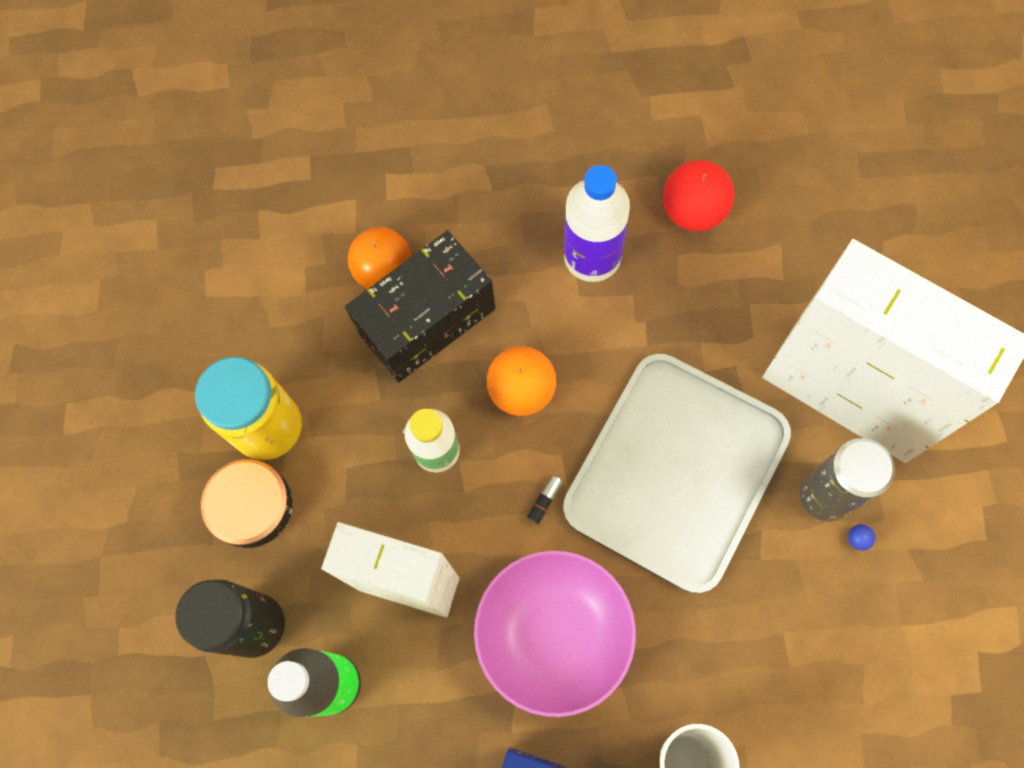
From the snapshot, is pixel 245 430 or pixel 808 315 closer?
pixel 808 315

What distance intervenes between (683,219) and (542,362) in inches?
8.70

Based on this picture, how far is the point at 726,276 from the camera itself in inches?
42.59

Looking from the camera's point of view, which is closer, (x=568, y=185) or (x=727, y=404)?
(x=727, y=404)

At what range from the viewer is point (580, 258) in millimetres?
1037

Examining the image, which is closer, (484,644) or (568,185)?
(484,644)

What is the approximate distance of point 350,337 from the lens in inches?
42.32

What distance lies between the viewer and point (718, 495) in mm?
1008

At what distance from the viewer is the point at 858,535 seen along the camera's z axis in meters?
0.971

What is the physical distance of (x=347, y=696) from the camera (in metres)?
0.913

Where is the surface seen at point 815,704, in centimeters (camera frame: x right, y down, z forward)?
(28.7, 30.3, 94.9)

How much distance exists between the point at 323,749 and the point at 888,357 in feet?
2.057

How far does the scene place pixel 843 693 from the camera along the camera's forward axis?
0.951m

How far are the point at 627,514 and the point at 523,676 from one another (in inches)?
7.39

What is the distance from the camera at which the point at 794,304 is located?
1070mm

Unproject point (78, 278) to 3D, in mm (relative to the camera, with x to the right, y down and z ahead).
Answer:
(-477, -116, 1106)

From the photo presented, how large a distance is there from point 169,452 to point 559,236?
0.473 meters
